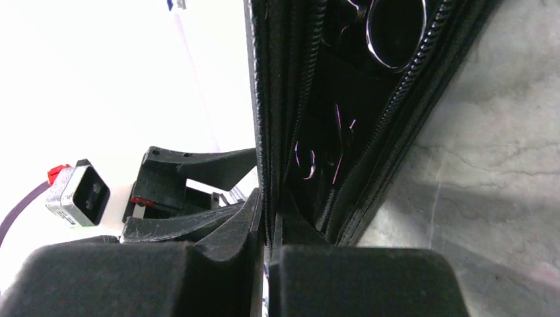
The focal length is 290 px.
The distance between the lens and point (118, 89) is 68.6 cm.
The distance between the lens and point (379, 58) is 9.0 cm.
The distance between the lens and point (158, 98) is 72.0 cm.
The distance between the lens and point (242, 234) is 8.3 cm.
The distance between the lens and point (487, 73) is 7.0 cm.
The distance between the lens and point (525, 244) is 7.5 cm.
